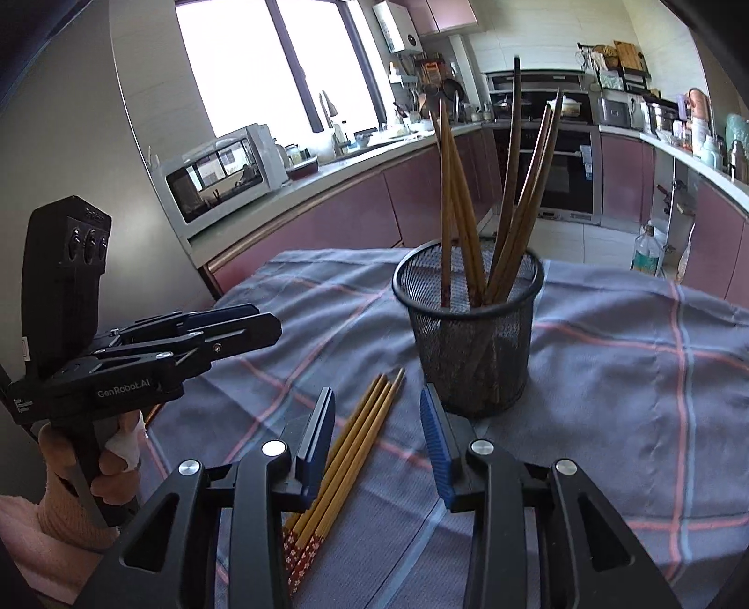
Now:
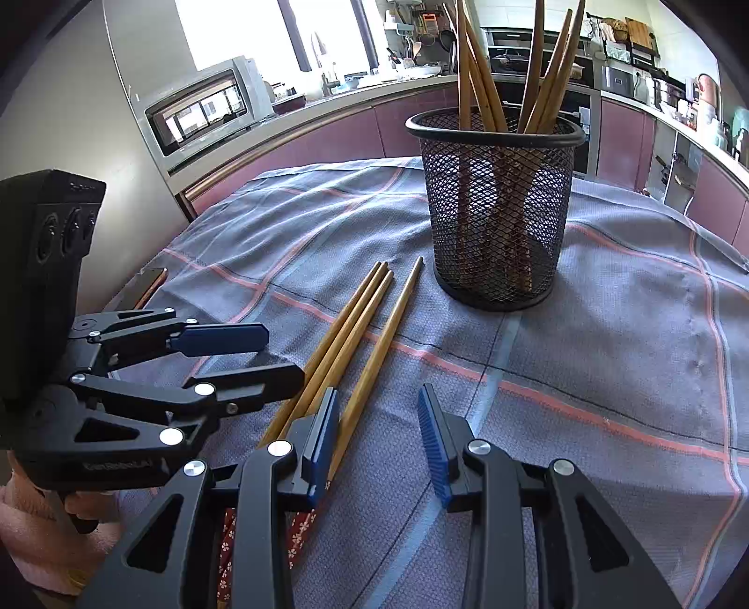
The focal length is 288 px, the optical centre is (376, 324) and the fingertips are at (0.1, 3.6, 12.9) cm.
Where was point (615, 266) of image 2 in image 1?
[585, 362]
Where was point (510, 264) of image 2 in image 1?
[480, 383]
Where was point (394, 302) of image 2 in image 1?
[390, 411]
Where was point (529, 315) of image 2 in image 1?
[496, 422]
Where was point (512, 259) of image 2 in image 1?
[482, 379]
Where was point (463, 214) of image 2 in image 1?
[444, 344]
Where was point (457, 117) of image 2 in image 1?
[439, 257]
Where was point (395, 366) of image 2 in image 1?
[387, 464]
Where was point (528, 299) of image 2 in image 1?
[497, 408]
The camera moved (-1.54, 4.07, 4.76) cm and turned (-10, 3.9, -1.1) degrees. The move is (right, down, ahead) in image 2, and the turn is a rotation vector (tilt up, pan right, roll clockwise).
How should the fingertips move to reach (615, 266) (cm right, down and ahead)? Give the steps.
In image 1: (585, 362)
Lens distortion: too large to triangulate
Depth ≈ 14.5 cm
Right of the camera ≈ 16.5 cm
Down from the camera ≈ -4.0 cm
Offset = (right, down, depth) − fingertips = (16.5, -4.0, 14.5) − (0.1, 3.6, 12.9) = (16.4, -7.6, 1.6) cm
Between the fingers? no
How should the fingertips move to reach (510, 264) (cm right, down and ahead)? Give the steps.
In image 1: (480, 383)
Lens distortion: too large to triangulate
Depth ≈ 12.9 cm
Right of the camera ≈ 6.6 cm
Down from the camera ≈ -2.9 cm
Offset = (right, down, depth) − fingertips = (6.6, -2.9, 12.9) − (0.1, 3.6, 12.9) = (6.5, -6.5, 0.0) cm
Between the fingers? no
